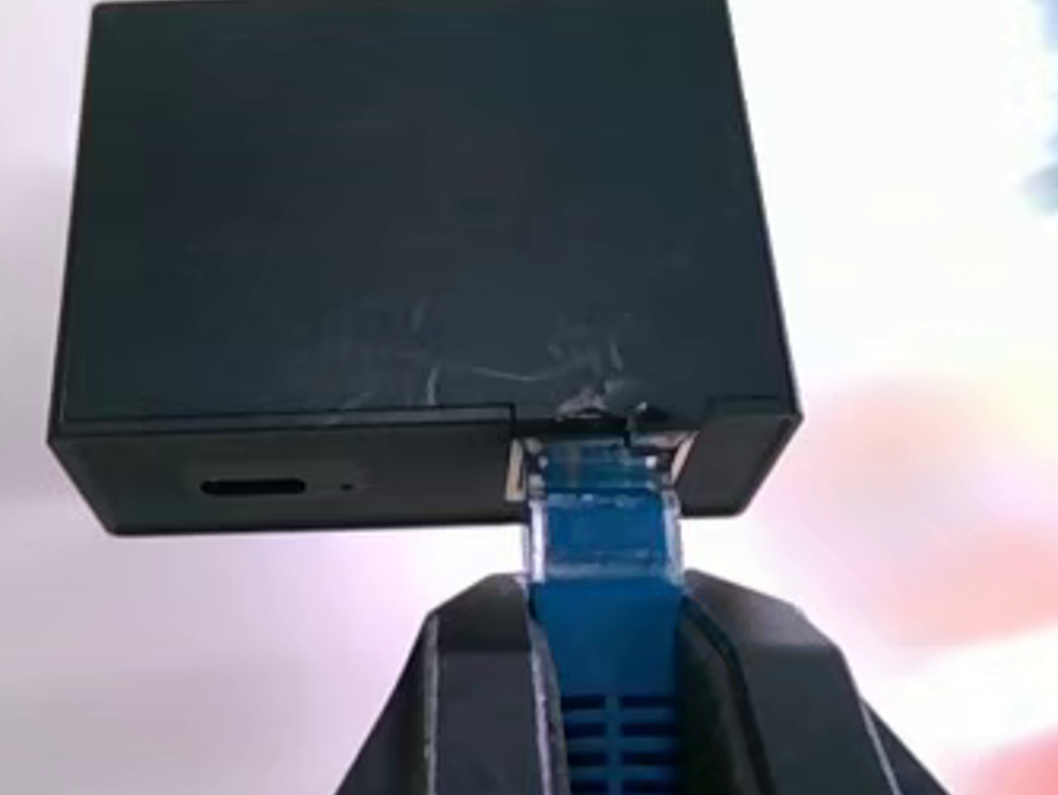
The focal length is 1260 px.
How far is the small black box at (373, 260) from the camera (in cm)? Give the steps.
Physical span ≈ 5.6 cm
Opposite edges: (68, 271), (767, 246)
Span in the image = √((767 − 68)² + (271 − 246)²) = 699 px
Distance = focal length × physical span ÷ span in the image = 1260 × 5.6 ÷ 699 = 10.1 cm
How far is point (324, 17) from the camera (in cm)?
11.0
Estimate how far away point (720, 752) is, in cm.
7.3
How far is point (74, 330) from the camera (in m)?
0.097
